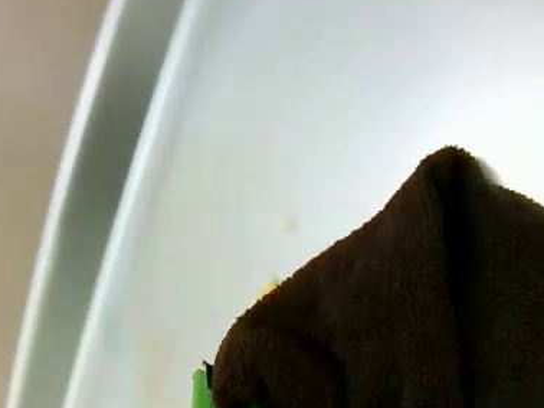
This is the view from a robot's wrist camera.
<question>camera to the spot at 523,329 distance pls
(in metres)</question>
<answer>0.112 metres</answer>
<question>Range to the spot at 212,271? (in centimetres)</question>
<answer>19.5 centimetres</answer>
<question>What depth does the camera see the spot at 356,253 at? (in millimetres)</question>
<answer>132 millimetres</answer>
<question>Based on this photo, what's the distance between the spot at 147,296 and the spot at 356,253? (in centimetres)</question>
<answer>11.0 centimetres</answer>
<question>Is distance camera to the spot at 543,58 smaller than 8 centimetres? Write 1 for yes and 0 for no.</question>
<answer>0</answer>
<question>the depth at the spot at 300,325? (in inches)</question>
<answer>5.1 inches</answer>
